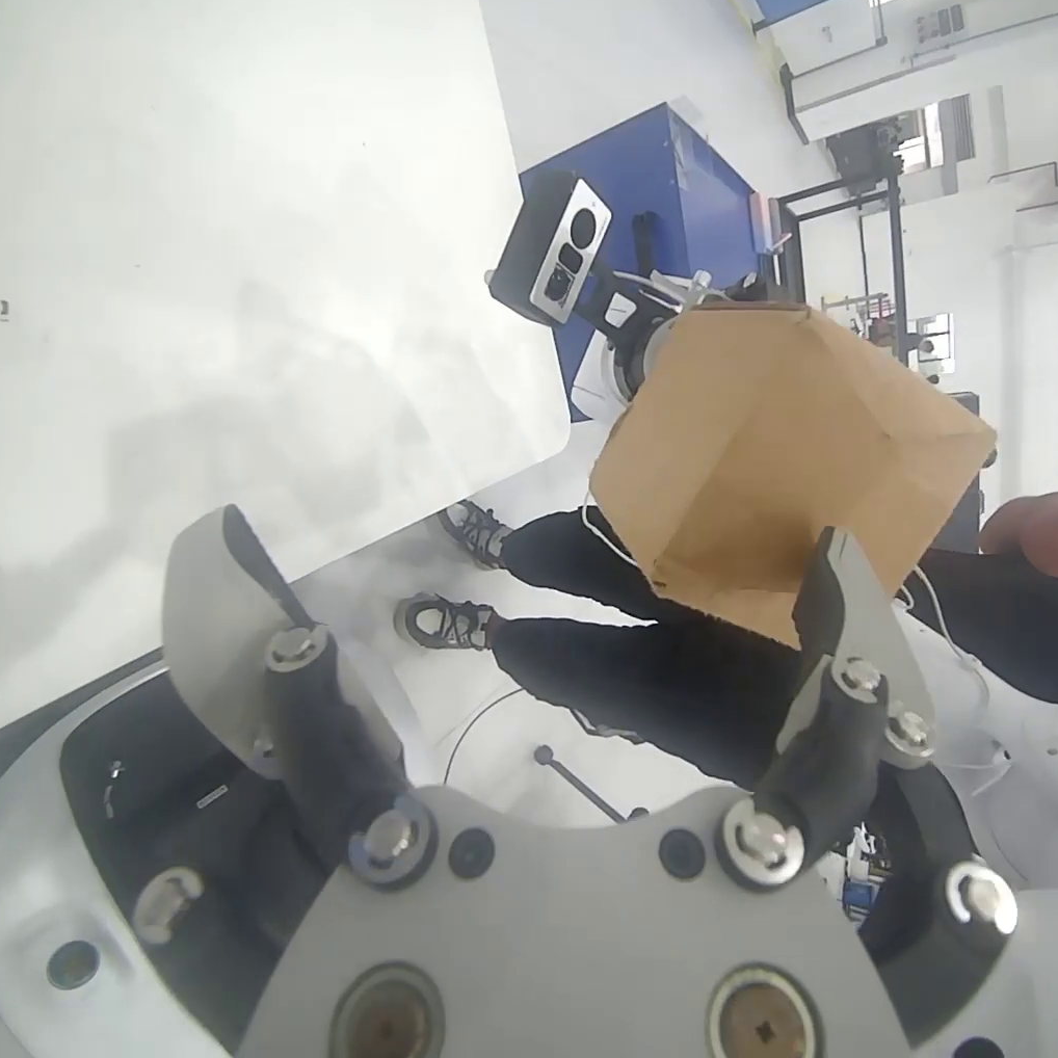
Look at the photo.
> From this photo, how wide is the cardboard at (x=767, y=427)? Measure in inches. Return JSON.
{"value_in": 4.0}
